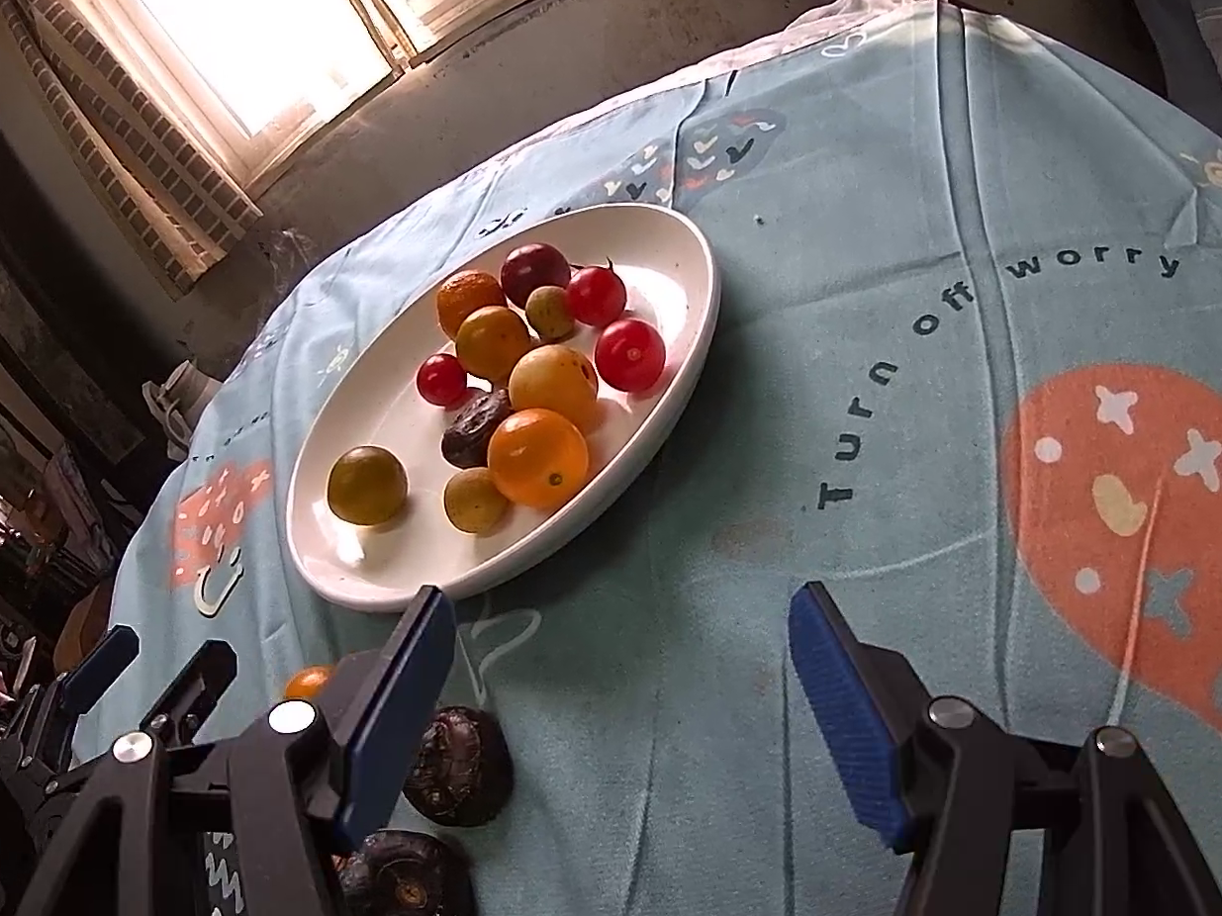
Measured against the red tomato located at (631, 353), the white plate located at (356, 568) falls to the left in the image.
the on-screen vertical direction for getting the red tomato located at (631, 353) to the white plate located at (356, 568) is down
From the red tomato located at (631, 353), the spot where the dark passion fruit located at (466, 438) is lies, in the camera's frame, 72 mm left, 34 mm down and 20 mm forward.
